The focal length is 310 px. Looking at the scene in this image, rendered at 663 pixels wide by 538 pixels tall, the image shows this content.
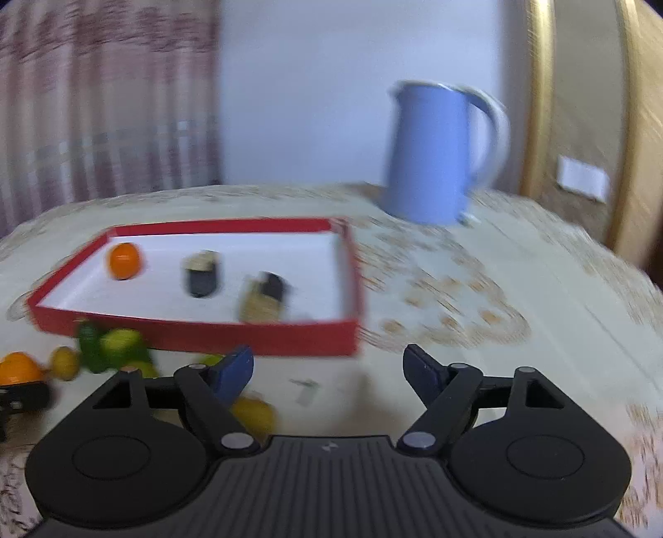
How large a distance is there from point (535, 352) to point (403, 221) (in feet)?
1.02

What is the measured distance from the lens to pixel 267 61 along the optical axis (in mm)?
1024

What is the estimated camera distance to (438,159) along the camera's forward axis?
0.43 metres

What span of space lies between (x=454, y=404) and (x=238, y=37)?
147.2 centimetres

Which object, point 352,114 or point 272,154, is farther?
point 272,154

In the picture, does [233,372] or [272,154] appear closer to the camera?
[233,372]

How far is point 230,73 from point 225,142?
1.085ft

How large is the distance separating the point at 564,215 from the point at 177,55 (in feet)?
5.07

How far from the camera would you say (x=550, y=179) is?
73.0 centimetres

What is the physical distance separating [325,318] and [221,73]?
53.21 inches

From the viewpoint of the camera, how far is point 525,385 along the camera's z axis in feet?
0.24

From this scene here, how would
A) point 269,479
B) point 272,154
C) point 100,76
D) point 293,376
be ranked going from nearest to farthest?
1. point 269,479
2. point 293,376
3. point 100,76
4. point 272,154

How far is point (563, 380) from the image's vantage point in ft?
0.61

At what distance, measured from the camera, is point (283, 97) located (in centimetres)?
108.1

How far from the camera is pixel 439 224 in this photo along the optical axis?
1.553 ft

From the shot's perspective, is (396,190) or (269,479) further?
(396,190)

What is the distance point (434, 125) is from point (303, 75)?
2.768 feet

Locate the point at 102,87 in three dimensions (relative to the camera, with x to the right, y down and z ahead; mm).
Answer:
(-765, -637, 689)

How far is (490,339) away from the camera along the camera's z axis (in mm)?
234

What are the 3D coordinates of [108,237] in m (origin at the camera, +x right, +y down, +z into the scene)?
(-0.295, -0.051, 0.338)

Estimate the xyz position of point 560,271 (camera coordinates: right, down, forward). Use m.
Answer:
(0.326, -0.005, 0.348)

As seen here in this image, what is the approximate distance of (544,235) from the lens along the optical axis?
1.554 ft

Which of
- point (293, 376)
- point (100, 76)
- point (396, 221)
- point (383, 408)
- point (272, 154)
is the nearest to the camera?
point (383, 408)
